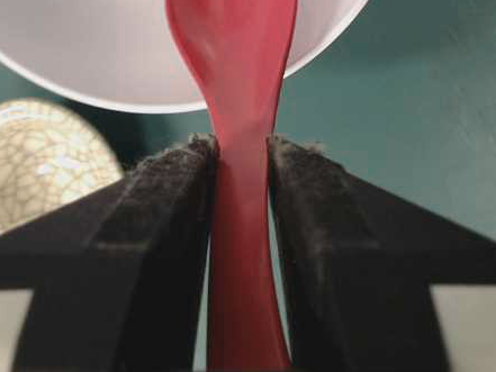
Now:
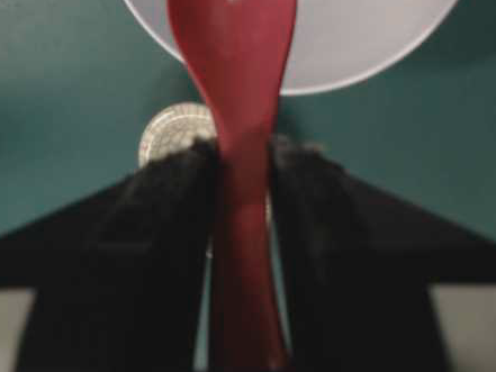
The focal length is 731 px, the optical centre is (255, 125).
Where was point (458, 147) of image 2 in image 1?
[363, 172]
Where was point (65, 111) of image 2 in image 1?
out of view
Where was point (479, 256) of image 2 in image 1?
on the gripper
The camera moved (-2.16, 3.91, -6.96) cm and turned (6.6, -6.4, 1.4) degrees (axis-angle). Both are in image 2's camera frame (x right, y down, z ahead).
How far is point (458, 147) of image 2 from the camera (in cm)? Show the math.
Same point in image 1: (363, 172)
Lens distortion: small
Without the rotation = (363, 172) rotated by (-6.6, 6.4, -1.4) degrees = (453, 256)
Parallax in y = 256 - 147 = 109 px
Pixels from centre = 256 - 125 = 131 px
Depth = (focal length · move down - pixels from centre · move ahead) / parallax = (731 · 3.91 - 131 · (-6.96)) / 109 = (2858.21 - (-911.76)) / 109 = 3769.97 / 109 = 34.6 cm
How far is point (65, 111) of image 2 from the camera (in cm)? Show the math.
Same point in image 1: out of view, so can't triangulate
Estimated depth ≈ 39.5 cm
